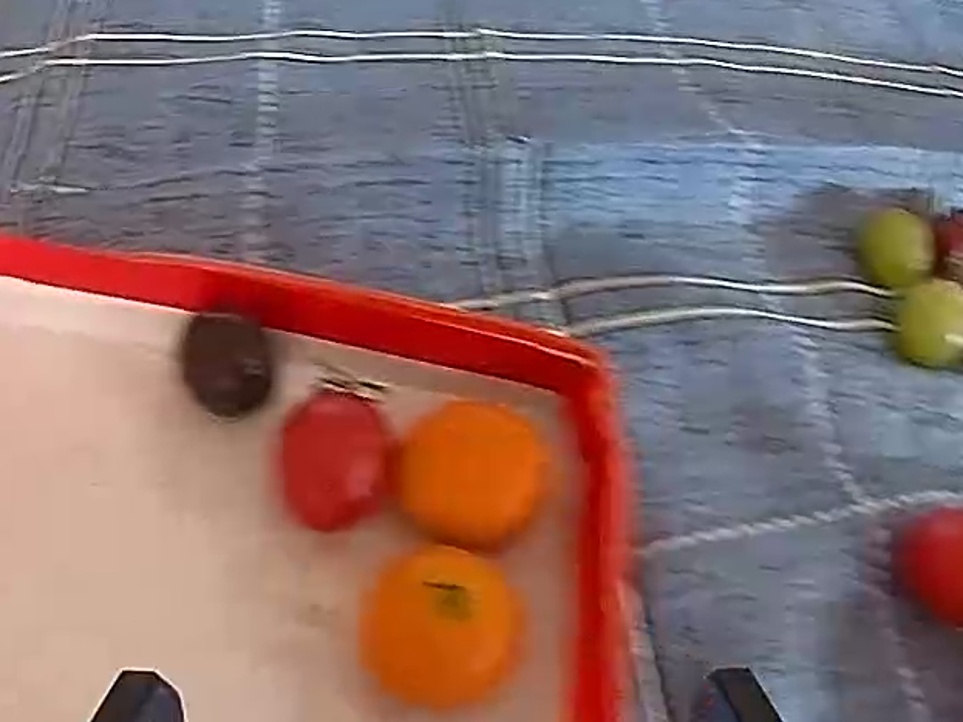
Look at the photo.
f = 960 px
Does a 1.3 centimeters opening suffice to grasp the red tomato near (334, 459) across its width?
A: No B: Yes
A
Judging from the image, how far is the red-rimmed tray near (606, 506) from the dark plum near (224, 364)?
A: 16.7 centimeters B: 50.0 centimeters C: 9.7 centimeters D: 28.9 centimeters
C
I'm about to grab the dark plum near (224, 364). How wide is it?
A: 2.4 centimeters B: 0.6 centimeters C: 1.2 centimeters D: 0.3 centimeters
A
